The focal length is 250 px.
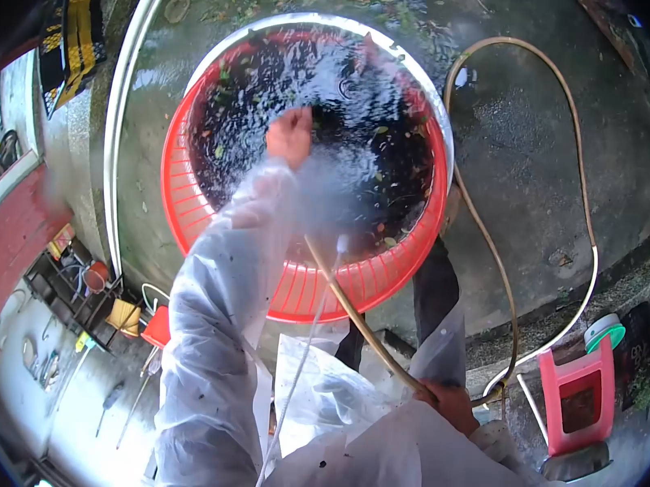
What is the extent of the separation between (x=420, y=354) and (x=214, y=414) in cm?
39.3

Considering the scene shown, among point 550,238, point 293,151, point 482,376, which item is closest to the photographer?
point 293,151

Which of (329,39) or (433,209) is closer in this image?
(329,39)

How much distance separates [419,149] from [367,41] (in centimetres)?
22.5

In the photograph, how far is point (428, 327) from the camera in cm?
50.8

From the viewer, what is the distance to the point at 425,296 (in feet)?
1.82

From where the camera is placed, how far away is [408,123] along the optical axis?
39.9 centimetres

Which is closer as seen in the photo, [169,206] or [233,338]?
[233,338]

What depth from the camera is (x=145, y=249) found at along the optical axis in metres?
1.35

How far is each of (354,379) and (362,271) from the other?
0.27 metres

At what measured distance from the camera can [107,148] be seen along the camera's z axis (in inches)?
32.76

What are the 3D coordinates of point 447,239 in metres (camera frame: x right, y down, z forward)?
(0.403, -0.017, 0.753)

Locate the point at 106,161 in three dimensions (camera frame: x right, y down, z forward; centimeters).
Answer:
(-113.8, -43.9, 87.2)

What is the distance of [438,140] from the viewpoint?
39.0 cm

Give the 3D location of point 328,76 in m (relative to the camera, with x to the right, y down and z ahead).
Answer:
(0.006, -0.300, 0.375)

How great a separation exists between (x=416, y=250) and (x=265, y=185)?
336 millimetres

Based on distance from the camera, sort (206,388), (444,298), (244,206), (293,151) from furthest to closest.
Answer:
(444,298) → (293,151) → (244,206) → (206,388)

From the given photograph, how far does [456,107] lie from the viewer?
479mm

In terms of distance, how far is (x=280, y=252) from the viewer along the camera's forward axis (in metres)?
0.35

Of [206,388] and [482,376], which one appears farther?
[482,376]

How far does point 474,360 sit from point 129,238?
2.15 metres

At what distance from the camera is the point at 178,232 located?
1.865 feet

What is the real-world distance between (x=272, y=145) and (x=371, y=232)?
0.32m
